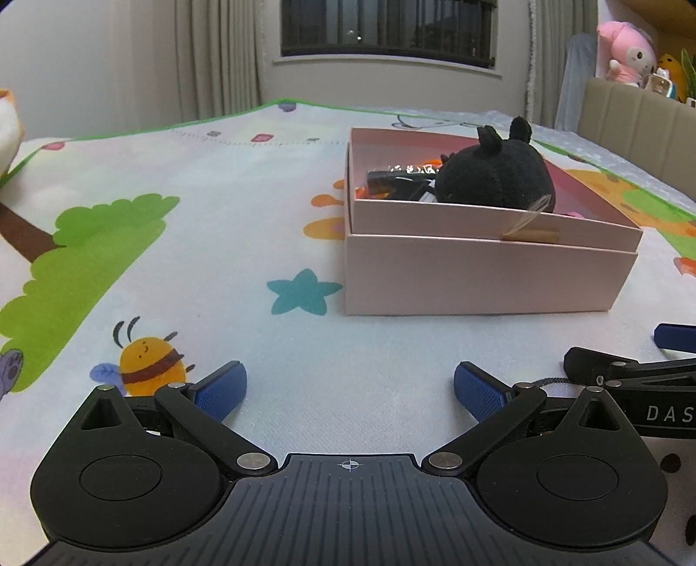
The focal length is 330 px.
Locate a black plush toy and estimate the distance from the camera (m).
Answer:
(496, 176), 0.168 m

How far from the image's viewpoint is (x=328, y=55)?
62.31 inches

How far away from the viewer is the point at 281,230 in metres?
0.264

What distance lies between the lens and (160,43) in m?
1.118

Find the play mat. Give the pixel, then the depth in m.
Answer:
(174,261), 0.230 m

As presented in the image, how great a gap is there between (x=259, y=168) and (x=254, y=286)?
0.861 feet

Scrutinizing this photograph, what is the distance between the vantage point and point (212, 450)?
0.201 feet

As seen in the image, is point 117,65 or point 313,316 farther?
point 117,65

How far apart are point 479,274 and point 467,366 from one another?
5.8 cm

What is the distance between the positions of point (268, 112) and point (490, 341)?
0.731 m

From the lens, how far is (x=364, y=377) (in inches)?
5.96

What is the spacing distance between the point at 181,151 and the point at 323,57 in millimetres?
1605

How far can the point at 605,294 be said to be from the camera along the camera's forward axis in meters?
0.172

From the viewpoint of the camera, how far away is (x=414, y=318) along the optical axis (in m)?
0.184

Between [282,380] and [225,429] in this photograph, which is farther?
[282,380]

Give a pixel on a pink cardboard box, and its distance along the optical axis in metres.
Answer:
(487,270), 0.162 metres

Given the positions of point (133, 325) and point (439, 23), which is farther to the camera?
point (439, 23)

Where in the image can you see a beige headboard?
(640,126)

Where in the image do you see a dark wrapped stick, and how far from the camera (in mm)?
(392, 174), 223 mm

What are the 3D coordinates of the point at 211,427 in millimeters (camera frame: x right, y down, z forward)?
(-34, 34, 70)

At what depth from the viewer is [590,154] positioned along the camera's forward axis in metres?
0.717

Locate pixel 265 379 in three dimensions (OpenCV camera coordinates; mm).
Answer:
(-41, 45, 149)
